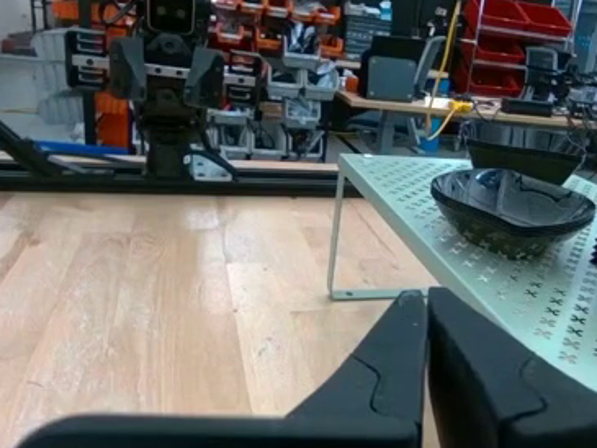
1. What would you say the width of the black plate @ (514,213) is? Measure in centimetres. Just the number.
8.1
